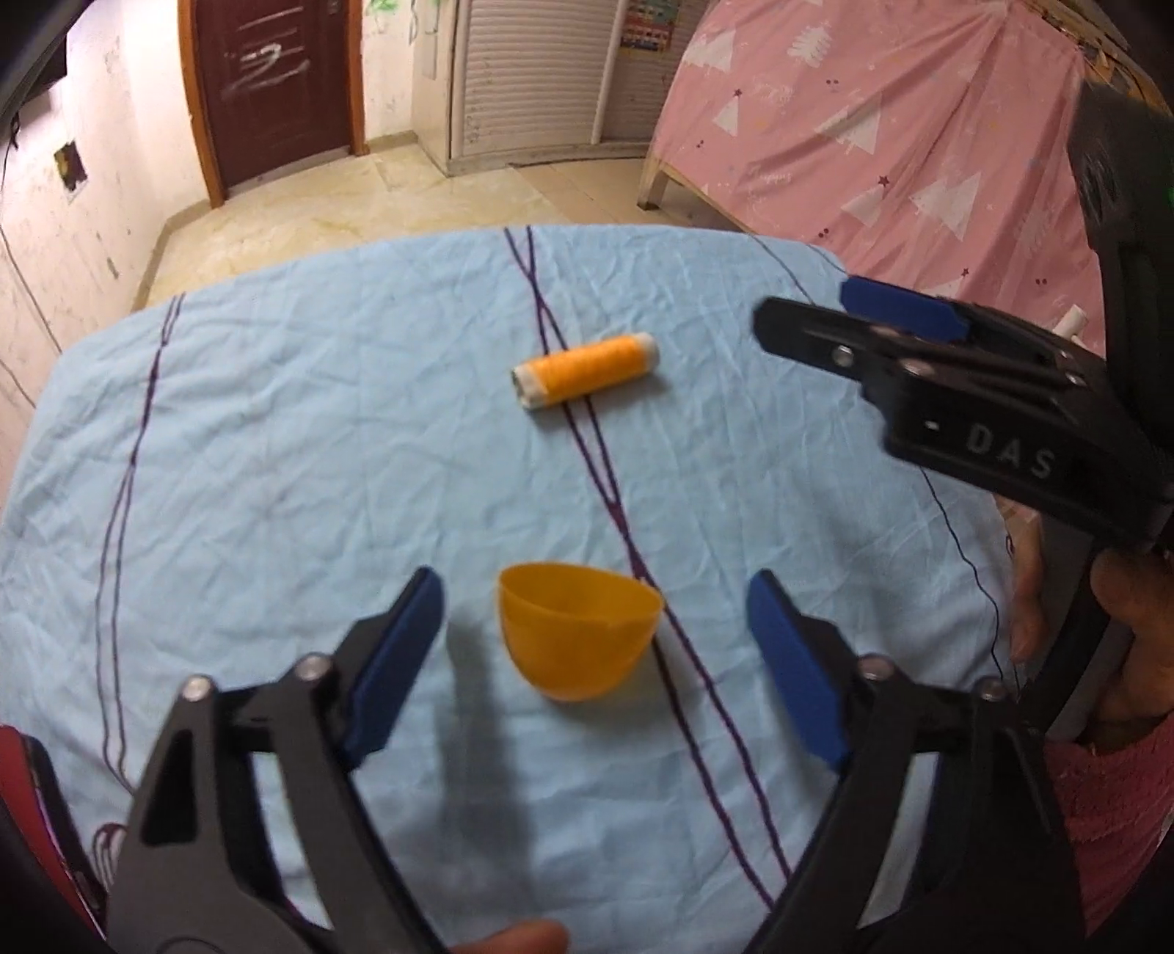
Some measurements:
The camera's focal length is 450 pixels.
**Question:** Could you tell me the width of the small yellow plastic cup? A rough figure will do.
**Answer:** It measures about 4 centimeters.

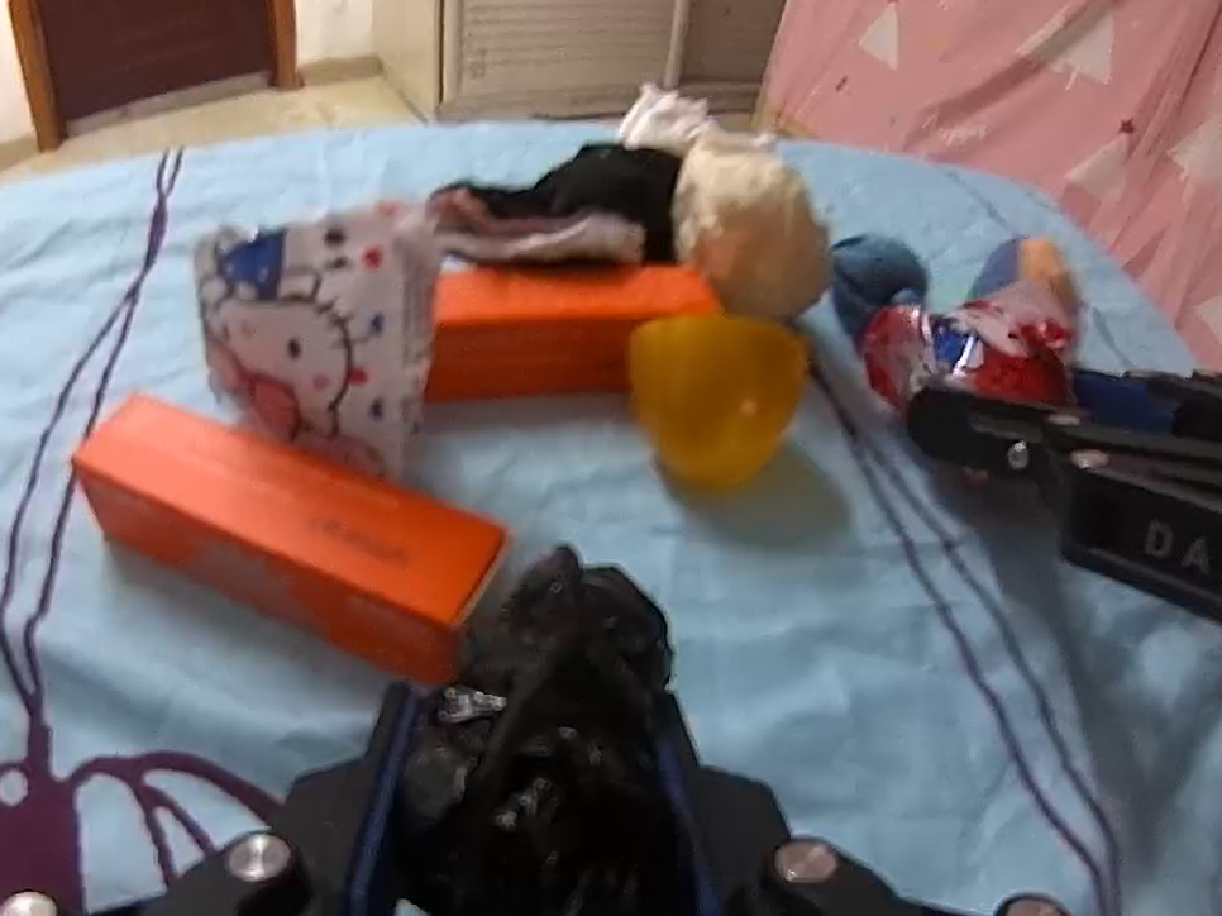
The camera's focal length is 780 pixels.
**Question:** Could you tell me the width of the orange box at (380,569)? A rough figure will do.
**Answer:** It measures about 3 centimeters.

